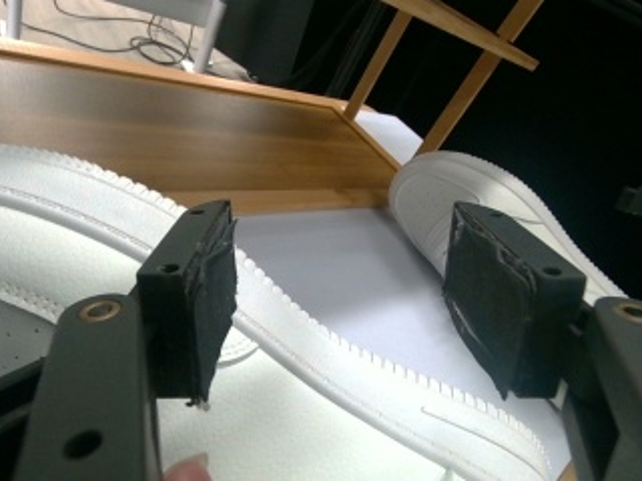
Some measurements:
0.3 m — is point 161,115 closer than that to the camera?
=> nope
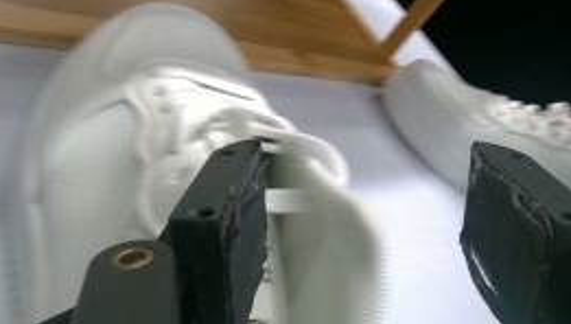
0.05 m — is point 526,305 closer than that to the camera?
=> nope
